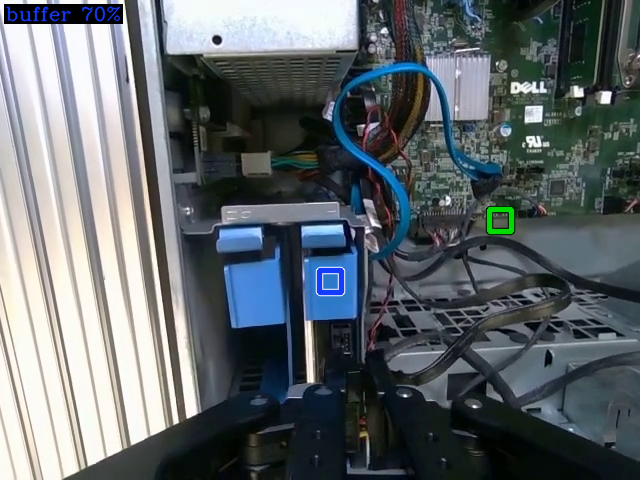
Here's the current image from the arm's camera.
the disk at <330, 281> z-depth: 14.9 centimeters
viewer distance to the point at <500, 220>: 30.8 centimeters
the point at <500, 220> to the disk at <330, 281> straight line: 21.2 centimeters
